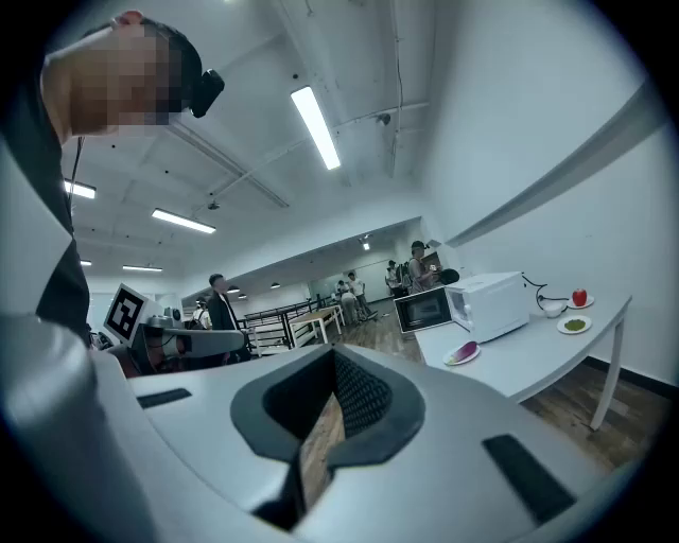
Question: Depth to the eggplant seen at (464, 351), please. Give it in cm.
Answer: The camera sees the eggplant seen at (464, 351) at a depth of 51.6 cm.

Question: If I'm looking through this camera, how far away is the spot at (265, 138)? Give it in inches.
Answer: Measured from the camera, the spot at (265, 138) is 74.0 in away.

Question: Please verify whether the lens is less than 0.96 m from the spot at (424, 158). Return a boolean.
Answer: False

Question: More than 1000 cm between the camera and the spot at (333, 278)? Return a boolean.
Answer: False

